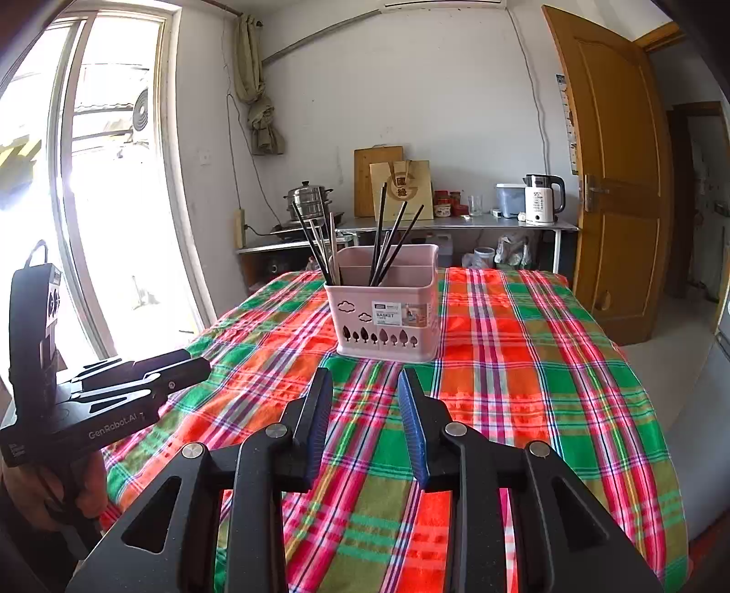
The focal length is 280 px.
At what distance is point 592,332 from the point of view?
0.340 m

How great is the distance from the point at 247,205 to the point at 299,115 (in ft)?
2.359

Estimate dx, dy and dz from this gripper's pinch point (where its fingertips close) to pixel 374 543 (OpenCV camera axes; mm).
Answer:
(8, 149, 32)

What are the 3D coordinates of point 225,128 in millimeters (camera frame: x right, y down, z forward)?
(-814, -1058, 1276)

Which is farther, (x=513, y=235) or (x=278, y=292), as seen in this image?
(x=513, y=235)

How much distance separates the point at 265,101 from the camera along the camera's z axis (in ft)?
4.780

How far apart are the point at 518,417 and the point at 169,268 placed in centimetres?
169.1

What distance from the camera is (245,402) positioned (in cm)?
33.2

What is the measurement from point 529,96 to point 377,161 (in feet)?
3.539

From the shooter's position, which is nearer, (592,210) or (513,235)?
(592,210)

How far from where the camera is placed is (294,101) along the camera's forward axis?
1.492 metres

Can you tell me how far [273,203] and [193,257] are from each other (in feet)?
2.447

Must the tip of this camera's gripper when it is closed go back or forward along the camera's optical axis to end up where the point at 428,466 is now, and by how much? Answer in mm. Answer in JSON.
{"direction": "back", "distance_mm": 62}

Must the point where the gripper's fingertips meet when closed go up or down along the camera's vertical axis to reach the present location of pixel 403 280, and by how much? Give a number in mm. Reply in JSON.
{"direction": "up", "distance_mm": 72}

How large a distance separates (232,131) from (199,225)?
640 millimetres

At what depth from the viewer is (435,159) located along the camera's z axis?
4.823ft

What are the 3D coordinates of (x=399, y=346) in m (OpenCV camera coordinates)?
(0.050, 0.054, 0.376)

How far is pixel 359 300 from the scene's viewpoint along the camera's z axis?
1.200 feet

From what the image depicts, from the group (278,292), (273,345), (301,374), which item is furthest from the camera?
(278,292)

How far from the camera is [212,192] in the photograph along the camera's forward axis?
4.285ft

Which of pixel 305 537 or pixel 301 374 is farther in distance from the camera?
pixel 301 374

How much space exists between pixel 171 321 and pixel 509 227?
9.261 feet

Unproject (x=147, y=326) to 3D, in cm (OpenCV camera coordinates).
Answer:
(-233.1, 22.1, 238.7)

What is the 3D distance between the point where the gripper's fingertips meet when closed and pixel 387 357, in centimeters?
26.4

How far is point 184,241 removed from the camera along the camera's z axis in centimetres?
125.2

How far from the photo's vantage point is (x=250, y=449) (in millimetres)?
67

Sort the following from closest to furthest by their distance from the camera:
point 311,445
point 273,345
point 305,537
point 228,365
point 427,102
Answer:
point 311,445
point 305,537
point 228,365
point 273,345
point 427,102
